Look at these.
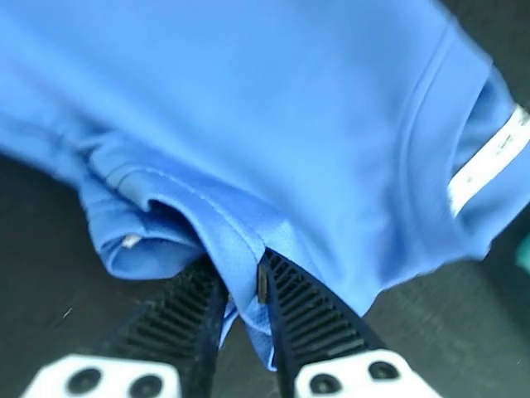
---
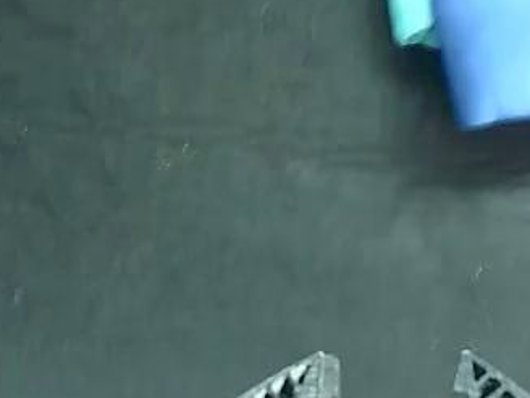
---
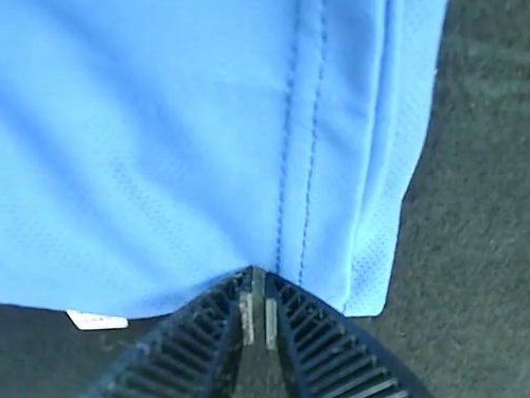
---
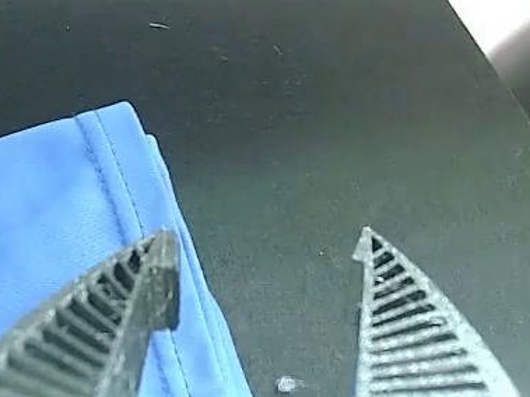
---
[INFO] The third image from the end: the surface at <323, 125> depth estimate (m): 0.329
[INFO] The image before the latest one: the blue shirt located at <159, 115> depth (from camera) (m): 0.119
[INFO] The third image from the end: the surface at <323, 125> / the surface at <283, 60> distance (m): 0.034
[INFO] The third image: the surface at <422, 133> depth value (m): 0.117
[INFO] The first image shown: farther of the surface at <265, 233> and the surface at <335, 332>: surface at <265, 233>
